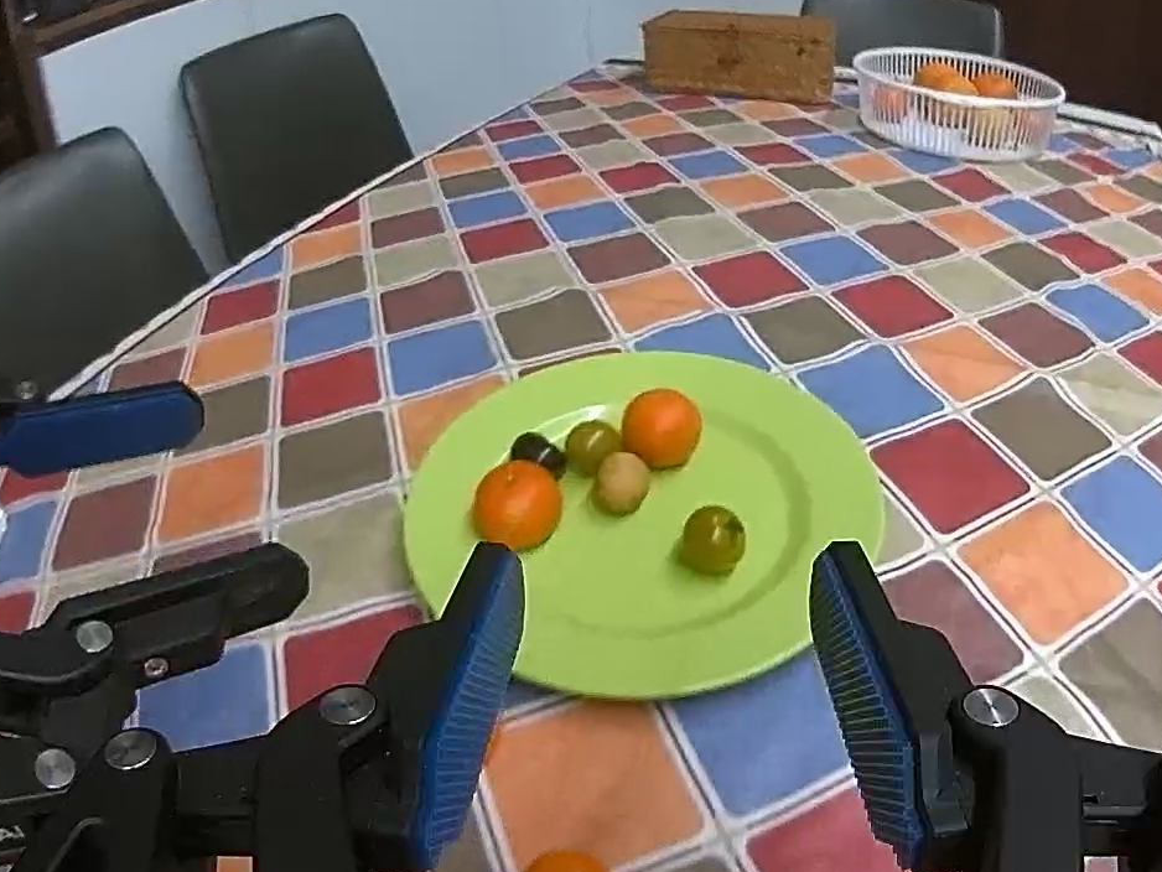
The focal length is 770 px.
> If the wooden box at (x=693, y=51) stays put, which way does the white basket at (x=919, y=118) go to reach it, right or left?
left
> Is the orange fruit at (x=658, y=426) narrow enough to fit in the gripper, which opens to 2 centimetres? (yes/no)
No
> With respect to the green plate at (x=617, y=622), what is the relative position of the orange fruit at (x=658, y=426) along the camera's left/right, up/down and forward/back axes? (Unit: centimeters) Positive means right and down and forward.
(1.6, -7.5, 6.7)
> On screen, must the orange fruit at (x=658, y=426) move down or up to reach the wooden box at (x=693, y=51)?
up
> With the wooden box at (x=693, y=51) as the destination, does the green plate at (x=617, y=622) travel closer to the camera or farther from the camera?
farther
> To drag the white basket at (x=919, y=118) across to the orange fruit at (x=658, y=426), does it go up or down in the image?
down
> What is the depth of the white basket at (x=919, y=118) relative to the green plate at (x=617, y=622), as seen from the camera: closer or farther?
farther
